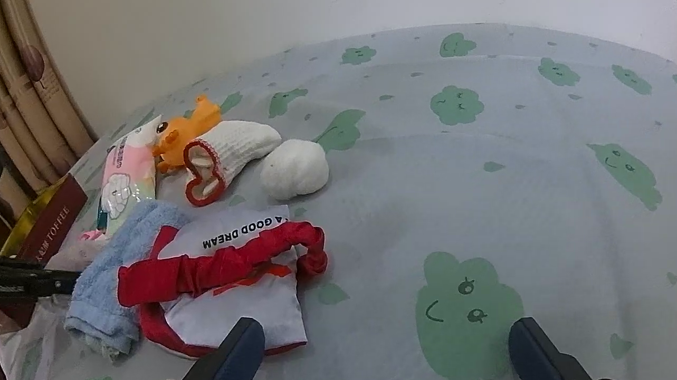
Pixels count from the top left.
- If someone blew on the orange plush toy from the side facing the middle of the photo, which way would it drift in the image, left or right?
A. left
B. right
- A
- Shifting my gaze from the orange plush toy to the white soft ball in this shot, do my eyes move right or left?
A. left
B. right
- B
